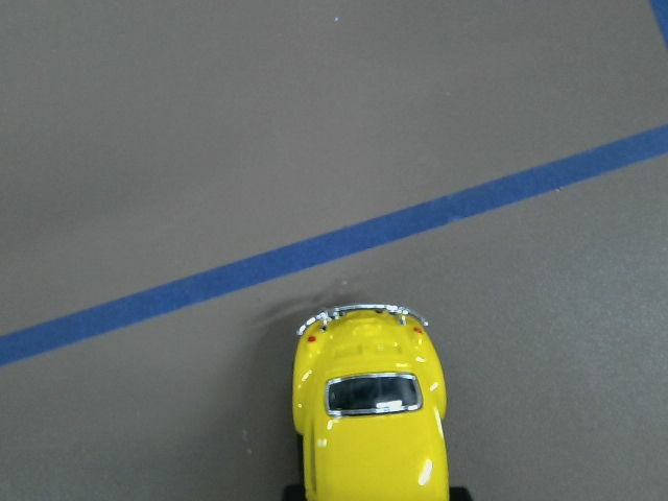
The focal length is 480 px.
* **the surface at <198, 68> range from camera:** 19.2 cm.
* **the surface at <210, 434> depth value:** 17.7 cm.
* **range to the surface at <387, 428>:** 13.2 cm.
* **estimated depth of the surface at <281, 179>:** 18.8 cm.
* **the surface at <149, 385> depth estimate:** 17.9 cm.
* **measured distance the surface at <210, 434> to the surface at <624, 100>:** 20.8 cm.
